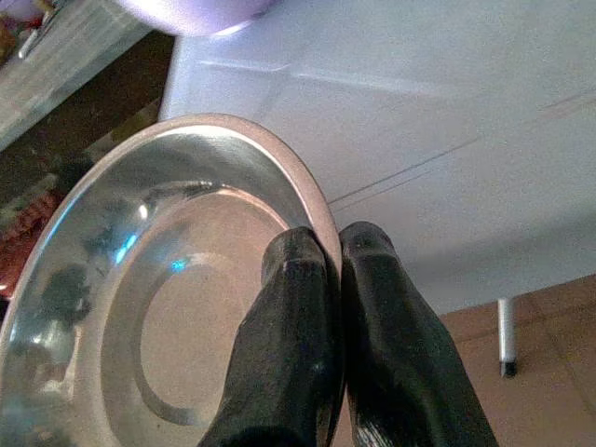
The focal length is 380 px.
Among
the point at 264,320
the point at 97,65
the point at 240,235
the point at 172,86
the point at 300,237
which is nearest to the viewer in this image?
the point at 264,320

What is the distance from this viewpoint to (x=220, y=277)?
0.148 metres

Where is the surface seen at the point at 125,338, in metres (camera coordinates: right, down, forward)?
(-0.077, 0.053, 0.166)

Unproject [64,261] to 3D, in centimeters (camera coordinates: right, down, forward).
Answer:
(-10.3, 1.9, 16.6)

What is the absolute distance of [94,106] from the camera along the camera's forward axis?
51.8cm

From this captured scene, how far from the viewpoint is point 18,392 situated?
156 mm

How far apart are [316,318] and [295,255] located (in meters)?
0.017

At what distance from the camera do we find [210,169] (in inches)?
5.91

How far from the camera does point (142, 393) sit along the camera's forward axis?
0.152 meters

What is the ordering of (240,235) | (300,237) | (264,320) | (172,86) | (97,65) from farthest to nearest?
(97,65)
(172,86)
(240,235)
(300,237)
(264,320)

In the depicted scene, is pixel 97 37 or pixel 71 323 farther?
pixel 97 37

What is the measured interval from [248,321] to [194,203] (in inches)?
4.21

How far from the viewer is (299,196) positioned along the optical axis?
0.314 feet

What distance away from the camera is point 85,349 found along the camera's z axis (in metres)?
0.168

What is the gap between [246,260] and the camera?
0.144m

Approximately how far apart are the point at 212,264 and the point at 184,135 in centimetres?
5.1

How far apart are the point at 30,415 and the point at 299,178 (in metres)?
0.155

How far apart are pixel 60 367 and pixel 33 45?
833 millimetres

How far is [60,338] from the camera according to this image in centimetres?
16.7

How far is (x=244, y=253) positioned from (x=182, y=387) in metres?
0.056

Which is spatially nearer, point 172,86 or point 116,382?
point 116,382

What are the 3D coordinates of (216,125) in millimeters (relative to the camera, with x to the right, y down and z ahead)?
(-27, -31, 124)

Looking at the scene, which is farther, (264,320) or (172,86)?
(172,86)
